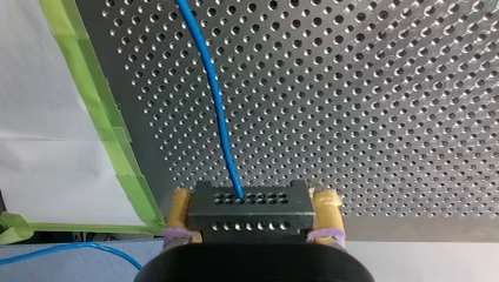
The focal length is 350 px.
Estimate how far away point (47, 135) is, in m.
0.502
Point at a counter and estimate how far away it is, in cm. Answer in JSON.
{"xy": [381, 88], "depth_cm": 37.9}
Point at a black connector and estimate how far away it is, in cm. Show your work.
Pixel: (251, 214)
Edge pixels: (188, 212), (312, 211)
Size in the image = sqrt((312 - 188)^2 + (212 - 211)^2) = 124 px
Real size: about 3.9 cm
Distance from the camera = focal length * real size / size in the image = 350 * 3.9 / 124 = 11.0 cm
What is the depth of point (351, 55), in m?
0.359
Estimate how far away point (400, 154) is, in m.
0.435
